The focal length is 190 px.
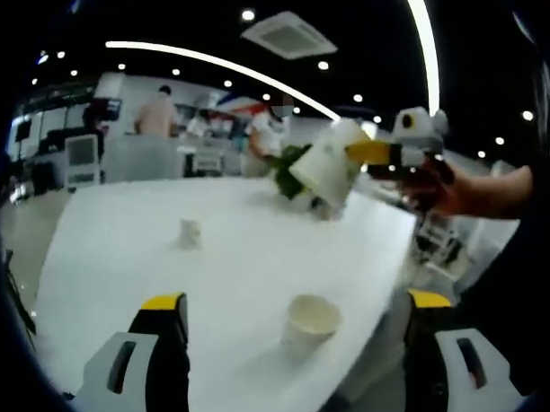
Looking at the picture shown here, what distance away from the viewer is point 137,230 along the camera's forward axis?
46.5cm

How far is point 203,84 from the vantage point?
4328mm

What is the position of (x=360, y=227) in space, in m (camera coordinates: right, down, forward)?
(0.437, 0.108, 0.905)

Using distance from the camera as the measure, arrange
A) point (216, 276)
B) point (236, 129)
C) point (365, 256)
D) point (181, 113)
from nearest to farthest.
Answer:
1. point (216, 276)
2. point (365, 256)
3. point (181, 113)
4. point (236, 129)

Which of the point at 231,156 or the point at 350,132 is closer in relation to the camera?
the point at 350,132

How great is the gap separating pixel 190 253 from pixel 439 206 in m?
0.53

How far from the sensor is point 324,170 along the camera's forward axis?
0.18 metres

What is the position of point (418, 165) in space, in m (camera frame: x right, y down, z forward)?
(0.162, -0.049, 0.171)

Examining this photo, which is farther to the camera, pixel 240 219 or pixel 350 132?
pixel 240 219

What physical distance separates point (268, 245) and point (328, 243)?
0.755 feet

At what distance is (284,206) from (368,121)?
19.171ft

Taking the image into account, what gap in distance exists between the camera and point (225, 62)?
9.247ft

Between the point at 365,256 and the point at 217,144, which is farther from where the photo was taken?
the point at 217,144

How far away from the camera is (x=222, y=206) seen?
808 mm

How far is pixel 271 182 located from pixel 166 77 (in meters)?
4.71

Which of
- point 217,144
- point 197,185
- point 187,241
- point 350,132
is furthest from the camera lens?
point 217,144

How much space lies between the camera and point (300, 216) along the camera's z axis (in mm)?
875

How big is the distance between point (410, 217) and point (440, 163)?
167.6cm

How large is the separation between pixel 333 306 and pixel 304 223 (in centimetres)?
58.4

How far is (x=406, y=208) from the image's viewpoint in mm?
2628

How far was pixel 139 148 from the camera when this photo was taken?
88.0cm

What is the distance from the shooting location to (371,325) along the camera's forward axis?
307mm

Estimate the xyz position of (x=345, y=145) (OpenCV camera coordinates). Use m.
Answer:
(0.070, -0.062, 0.178)
